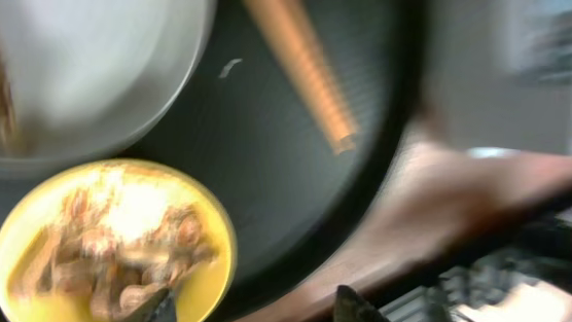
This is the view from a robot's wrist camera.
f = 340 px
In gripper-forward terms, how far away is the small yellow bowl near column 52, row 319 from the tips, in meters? 0.066 meters
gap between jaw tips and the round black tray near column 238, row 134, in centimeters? 15.1 centimeters
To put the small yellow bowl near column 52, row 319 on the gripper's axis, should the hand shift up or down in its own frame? down
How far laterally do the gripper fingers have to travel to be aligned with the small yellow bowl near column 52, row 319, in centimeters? left: 11.7 centimeters
